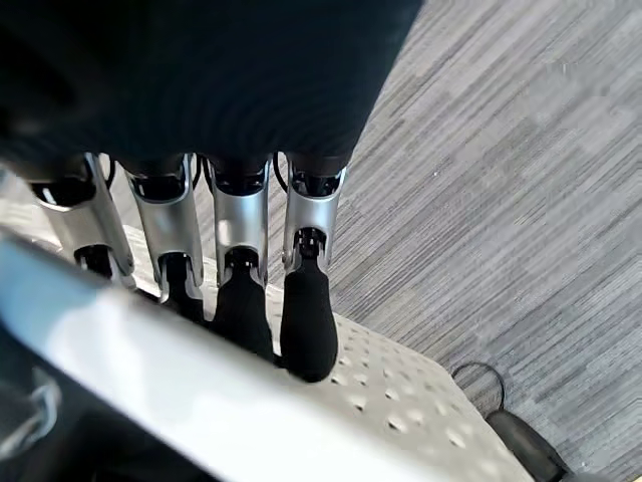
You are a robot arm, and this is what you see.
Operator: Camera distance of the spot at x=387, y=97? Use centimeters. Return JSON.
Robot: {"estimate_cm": 71.7}
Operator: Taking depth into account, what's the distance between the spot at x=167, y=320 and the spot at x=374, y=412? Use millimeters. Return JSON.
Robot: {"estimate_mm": 68}
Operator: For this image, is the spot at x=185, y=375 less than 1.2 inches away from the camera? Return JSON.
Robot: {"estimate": false}
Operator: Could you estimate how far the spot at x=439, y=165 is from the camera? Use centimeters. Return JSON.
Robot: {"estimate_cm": 63.4}
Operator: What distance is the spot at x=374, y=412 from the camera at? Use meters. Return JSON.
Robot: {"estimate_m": 0.099}
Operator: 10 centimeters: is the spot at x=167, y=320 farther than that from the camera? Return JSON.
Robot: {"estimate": false}
